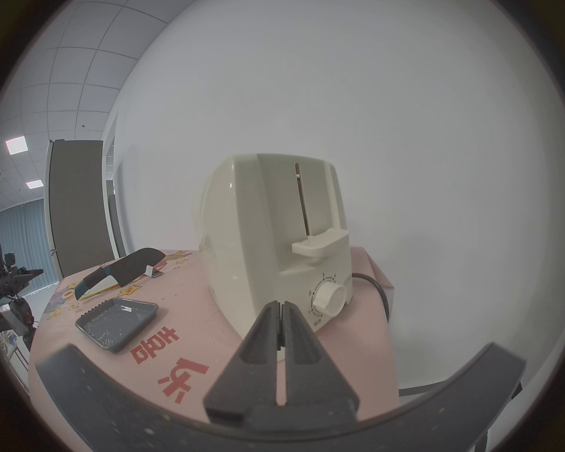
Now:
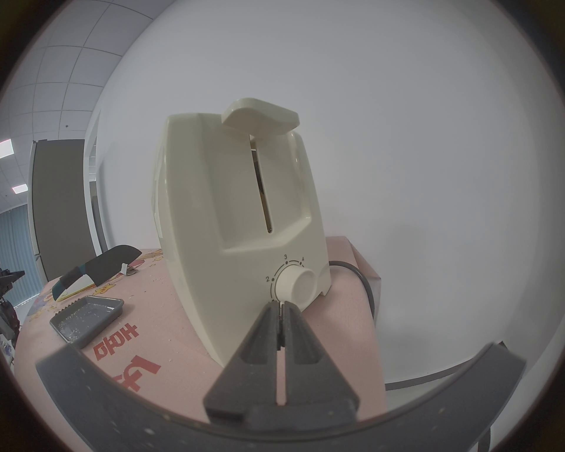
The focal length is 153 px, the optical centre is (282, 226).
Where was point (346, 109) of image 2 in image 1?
[367, 125]
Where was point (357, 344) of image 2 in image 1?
[376, 345]
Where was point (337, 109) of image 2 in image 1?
[358, 125]
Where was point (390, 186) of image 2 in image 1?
[407, 201]
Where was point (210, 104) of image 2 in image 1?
[233, 113]
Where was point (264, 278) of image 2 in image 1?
[307, 292]
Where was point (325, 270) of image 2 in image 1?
[348, 281]
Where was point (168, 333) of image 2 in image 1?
[209, 336]
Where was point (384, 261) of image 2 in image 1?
[398, 271]
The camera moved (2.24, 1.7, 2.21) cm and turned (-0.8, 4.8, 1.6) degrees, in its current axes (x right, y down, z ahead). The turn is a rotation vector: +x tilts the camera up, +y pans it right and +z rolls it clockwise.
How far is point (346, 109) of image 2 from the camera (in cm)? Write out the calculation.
In image 1: (367, 125)
Lens distortion: too large to triangulate
Depth ≈ 26.1 cm
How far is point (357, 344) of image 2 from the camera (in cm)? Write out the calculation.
In image 1: (376, 345)
Lens distortion: too large to triangulate
Depth ≈ 8.2 cm
